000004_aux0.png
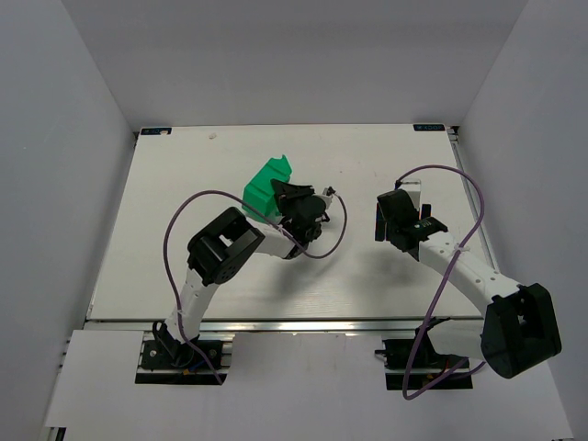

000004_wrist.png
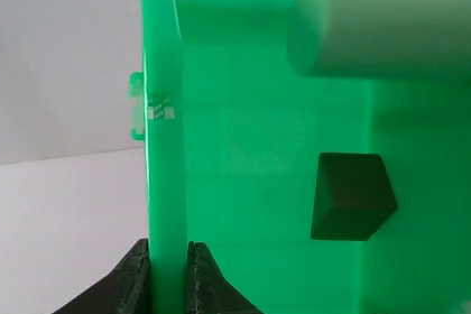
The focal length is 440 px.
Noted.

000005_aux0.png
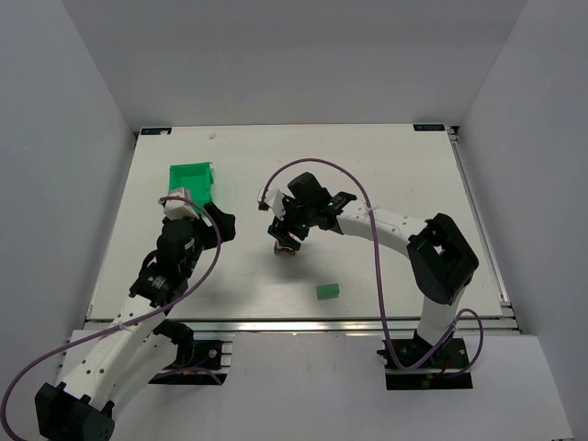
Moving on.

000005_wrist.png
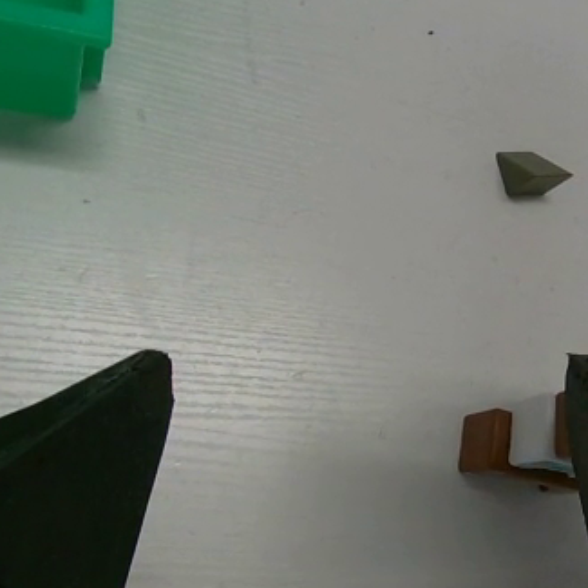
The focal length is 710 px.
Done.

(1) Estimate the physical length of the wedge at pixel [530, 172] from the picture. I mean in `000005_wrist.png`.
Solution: Maybe 40 mm.
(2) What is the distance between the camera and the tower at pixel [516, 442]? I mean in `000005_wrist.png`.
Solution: Estimated at 330 mm.
